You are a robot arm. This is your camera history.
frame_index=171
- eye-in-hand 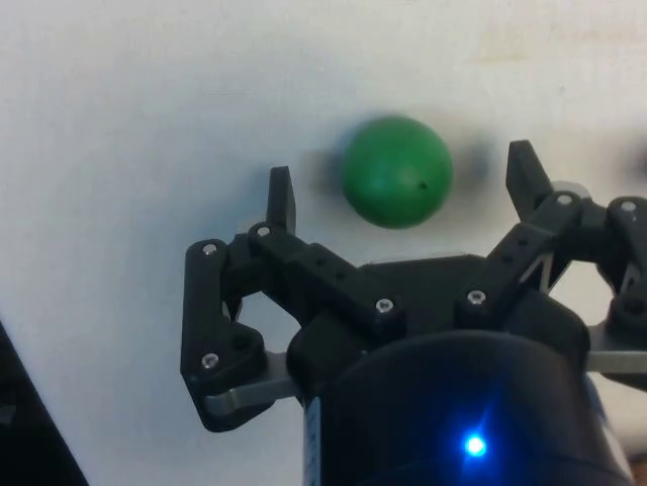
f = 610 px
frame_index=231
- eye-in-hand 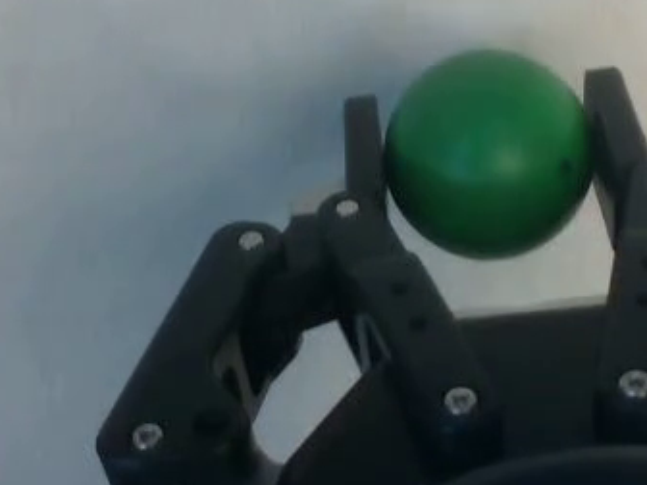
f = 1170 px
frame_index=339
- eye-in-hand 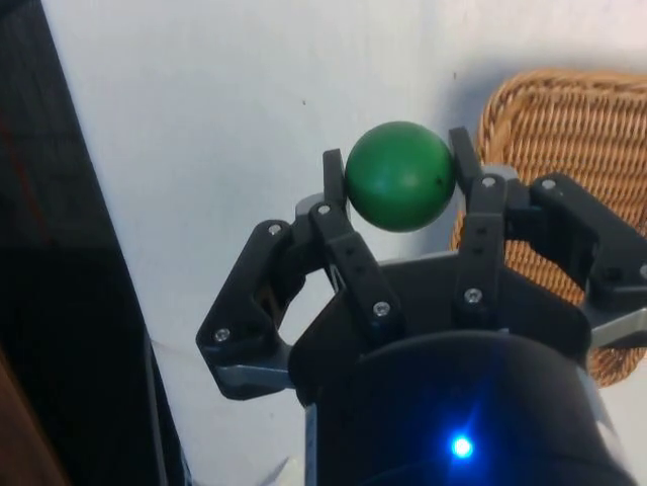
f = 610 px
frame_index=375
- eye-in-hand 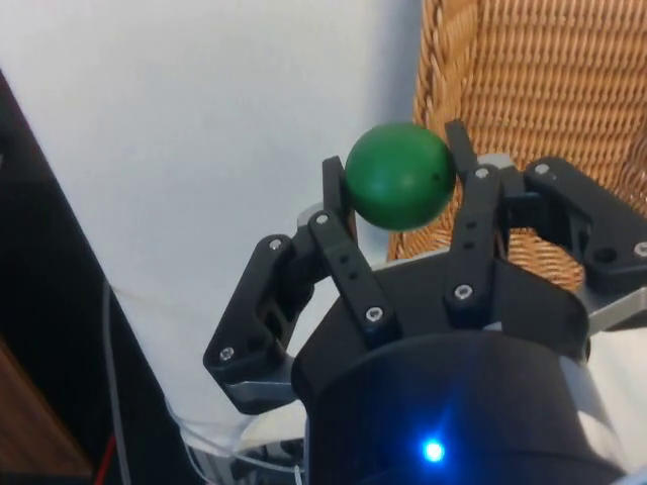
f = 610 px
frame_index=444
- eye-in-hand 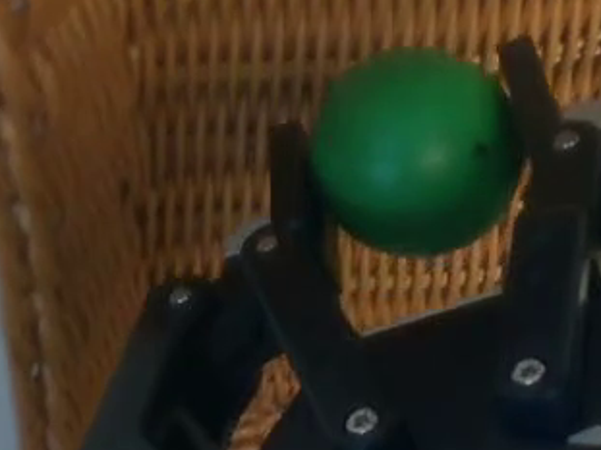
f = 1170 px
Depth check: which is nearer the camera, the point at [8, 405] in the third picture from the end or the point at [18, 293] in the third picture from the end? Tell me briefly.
The point at [8, 405] in the third picture from the end is the nearer one.
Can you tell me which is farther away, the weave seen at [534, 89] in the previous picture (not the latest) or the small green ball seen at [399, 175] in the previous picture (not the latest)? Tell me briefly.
The weave.
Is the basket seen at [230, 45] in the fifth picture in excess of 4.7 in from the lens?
Yes
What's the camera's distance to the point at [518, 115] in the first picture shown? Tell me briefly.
Depth: 9.9 in.
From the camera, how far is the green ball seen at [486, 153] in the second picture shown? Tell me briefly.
7.8 in, roughly.
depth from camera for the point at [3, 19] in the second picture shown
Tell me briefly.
11.4 in or so.
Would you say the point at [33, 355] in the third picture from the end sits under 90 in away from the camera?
Yes
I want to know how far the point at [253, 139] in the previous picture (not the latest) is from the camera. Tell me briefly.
The camera is 18.4 in from the point at [253, 139] in the previous picture (not the latest).
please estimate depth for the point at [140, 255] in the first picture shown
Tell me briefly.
11.6 in.
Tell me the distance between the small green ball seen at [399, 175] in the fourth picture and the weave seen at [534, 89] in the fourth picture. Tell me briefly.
Somewhere around 9.9 in.
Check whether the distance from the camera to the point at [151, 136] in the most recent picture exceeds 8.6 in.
Yes
